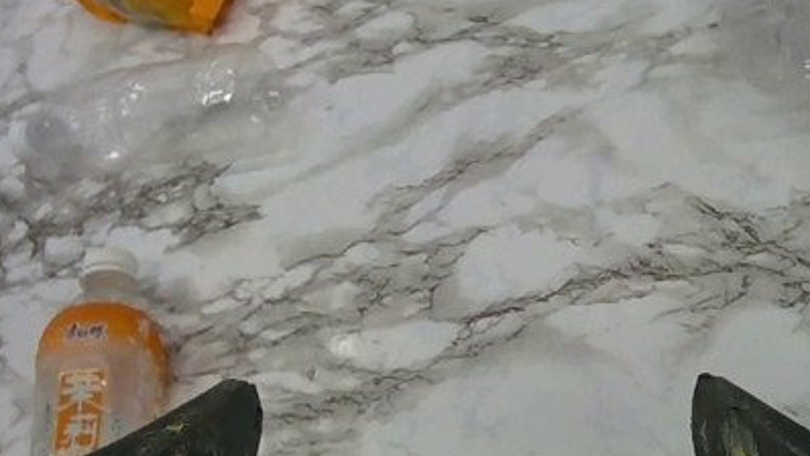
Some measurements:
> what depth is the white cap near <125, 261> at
about 499 millimetres
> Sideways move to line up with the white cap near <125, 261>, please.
230 millimetres left
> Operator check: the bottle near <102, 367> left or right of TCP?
left
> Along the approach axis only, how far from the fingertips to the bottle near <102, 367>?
about 151 millimetres
